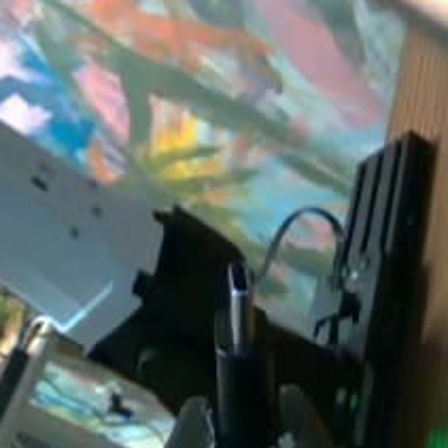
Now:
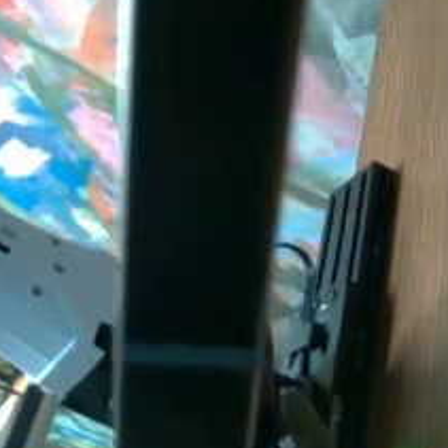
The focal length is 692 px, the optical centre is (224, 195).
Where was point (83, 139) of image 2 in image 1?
[87, 99]
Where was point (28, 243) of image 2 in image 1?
[65, 182]
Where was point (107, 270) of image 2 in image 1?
[147, 217]
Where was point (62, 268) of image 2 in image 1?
[100, 212]
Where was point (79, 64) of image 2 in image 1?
[90, 22]
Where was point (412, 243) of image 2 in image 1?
out of view
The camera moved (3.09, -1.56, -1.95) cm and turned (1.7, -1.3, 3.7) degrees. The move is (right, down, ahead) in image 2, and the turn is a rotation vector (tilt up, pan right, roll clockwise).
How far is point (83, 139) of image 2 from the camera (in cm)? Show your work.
In image 1: (87, 99)
Lens distortion: small
With the camera's turn undone = (87, 99) rotated by (-1.7, 1.3, -3.7) degrees = (98, 129)
Disparity in x = 98 - 83 = 15 px
Pixels from centre = 98 - 224 = -126 px
Depth = (focal length * move right - pixels from centre * move ahead) / disparity = (692 * 3.09 - (-126) * (-1.95)) / 15 = (2138.28 - 245.7) / 15 = 1892.58 / 15 = 126.2 cm
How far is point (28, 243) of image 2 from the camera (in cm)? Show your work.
In image 1: (65, 182)
Lens distortion: small
With the camera's turn undone = (65, 182) rotated by (-1.7, 1.3, -3.7) degrees = (82, 212)
Disparity in x = 82 - 28 = 54 px
Pixels from centre = 82 - 224 = -142 px
Depth = (focal length * move right - pixels from centre * move ahead) / disparity = (692 * 3.09 - (-142) * (-1.95)) / 54 = (2138.28 - 276.9) / 54 = 1861.38 / 54 = 34.5 cm
